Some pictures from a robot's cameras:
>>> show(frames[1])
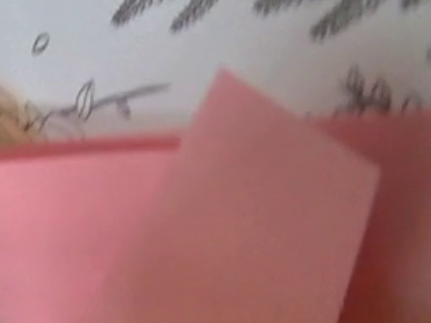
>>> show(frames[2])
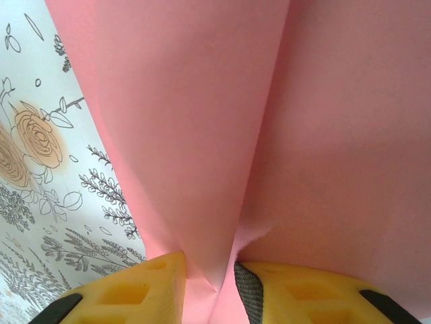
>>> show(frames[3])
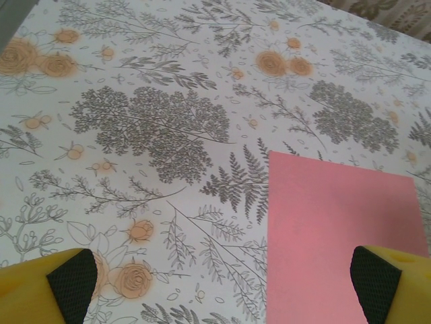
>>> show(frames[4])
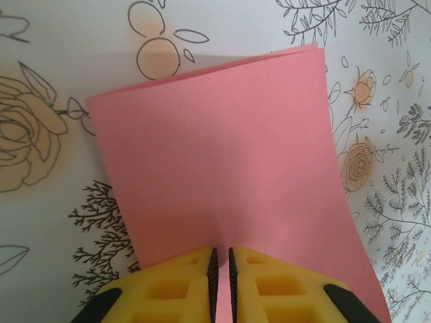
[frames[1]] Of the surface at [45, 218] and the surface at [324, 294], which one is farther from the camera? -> The surface at [45, 218].
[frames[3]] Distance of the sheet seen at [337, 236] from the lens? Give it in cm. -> 26.7cm.
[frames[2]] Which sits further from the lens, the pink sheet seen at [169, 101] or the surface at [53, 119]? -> The surface at [53, 119].
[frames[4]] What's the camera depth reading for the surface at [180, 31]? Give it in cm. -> 7.4cm.
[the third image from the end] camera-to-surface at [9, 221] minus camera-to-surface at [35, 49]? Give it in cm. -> 8.9cm.
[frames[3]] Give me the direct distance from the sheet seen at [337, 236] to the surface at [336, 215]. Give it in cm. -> 2.2cm.
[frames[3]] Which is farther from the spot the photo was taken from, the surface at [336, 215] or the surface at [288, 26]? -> The surface at [288, 26].
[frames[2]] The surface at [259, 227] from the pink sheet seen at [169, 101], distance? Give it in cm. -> 4.4cm.
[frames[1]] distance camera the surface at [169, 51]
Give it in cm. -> 8.1cm.
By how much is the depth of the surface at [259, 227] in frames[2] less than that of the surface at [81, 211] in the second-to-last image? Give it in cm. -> 14.4cm.
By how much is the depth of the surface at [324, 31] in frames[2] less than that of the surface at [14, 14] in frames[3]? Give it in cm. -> 22.7cm.
